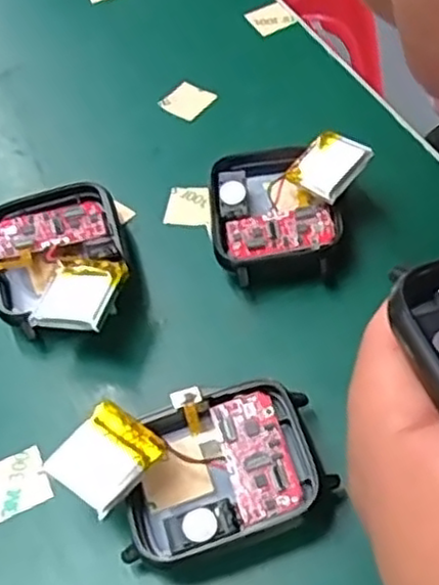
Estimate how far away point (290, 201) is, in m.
0.20
